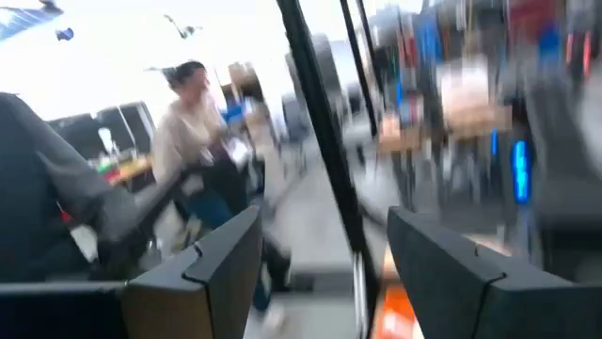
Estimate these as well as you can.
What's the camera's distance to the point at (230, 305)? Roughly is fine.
7 centimeters
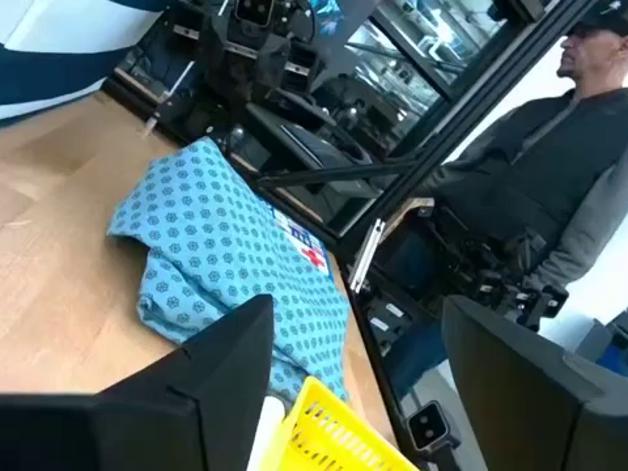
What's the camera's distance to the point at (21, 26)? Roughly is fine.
33 centimeters
